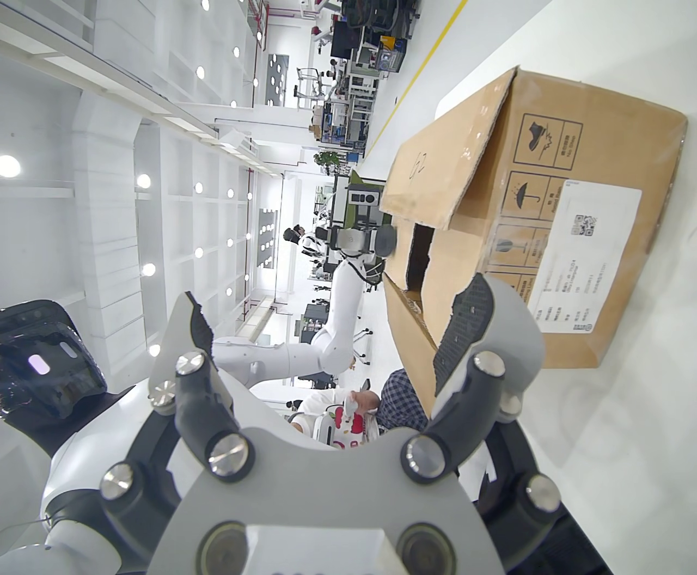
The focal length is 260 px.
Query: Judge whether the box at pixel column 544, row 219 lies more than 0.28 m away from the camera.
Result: No.
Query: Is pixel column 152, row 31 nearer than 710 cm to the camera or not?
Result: Yes.
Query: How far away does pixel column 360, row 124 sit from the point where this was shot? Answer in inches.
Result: Around 217.2 in.
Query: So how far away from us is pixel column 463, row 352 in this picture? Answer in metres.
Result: Around 0.083 m.
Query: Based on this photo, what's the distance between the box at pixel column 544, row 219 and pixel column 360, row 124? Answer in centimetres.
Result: Around 625.5 cm.
